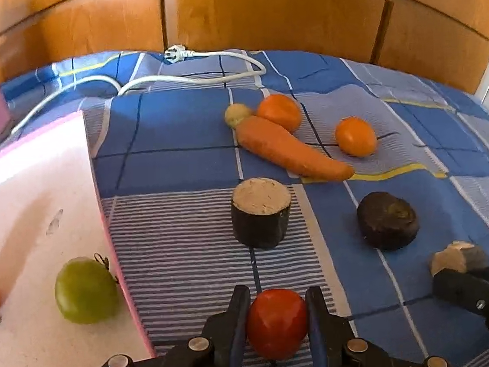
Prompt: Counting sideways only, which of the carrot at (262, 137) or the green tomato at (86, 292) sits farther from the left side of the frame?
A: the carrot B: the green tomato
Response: A

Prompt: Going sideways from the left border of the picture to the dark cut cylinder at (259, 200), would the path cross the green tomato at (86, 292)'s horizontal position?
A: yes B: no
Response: A

